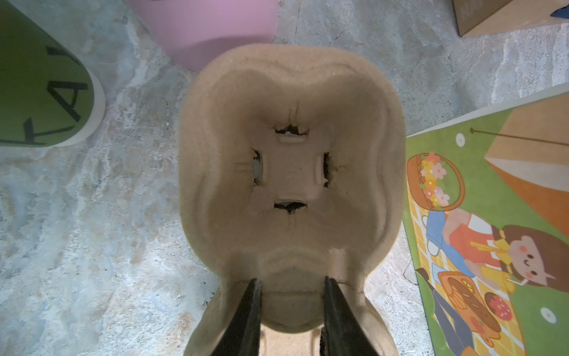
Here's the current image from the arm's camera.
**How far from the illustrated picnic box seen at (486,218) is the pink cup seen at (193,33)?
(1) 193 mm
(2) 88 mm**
1

